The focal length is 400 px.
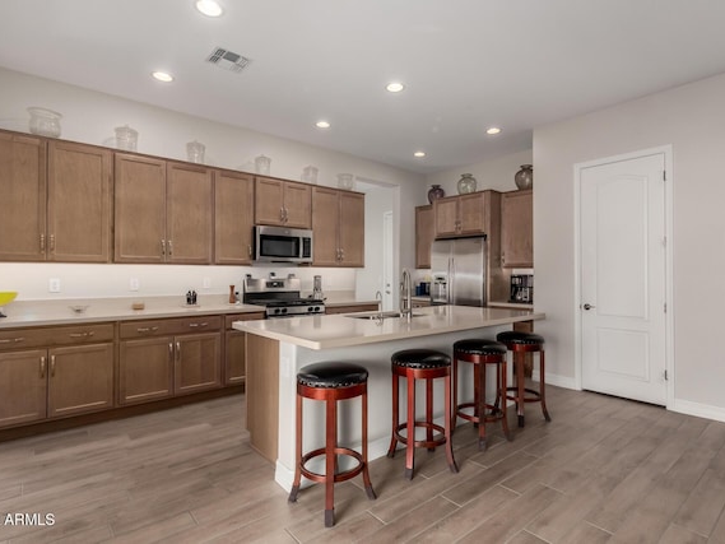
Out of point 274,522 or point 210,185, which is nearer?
point 274,522

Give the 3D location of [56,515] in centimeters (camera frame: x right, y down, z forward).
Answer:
(-159, 126, 211)

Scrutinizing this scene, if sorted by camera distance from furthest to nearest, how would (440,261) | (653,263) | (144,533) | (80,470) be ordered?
1. (440,261)
2. (653,263)
3. (80,470)
4. (144,533)

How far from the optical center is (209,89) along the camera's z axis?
375cm

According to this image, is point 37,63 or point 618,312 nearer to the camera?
point 37,63

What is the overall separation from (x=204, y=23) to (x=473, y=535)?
3.49m

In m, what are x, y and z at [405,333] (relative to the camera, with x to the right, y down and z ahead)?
(0.26, 0.37, 2.41)

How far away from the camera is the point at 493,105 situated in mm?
4007

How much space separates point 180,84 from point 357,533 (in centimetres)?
380

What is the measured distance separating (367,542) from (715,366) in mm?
3412

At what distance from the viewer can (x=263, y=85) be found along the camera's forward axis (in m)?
3.66

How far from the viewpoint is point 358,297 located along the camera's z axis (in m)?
7.29

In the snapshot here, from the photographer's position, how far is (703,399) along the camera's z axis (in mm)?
3432

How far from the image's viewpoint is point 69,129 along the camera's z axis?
3.73 m

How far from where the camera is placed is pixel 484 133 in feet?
15.8

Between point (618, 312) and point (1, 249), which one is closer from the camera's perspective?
point (1, 249)

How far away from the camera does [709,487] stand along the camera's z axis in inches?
90.8

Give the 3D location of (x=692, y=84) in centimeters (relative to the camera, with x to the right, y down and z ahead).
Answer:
(296, -168, 350)

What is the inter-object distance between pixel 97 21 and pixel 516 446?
4.18 metres

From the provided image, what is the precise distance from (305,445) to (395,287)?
4.54m

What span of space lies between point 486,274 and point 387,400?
3103mm

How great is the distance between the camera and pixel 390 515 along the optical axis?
2.08 m

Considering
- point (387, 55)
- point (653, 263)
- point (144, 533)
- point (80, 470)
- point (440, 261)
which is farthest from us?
point (440, 261)
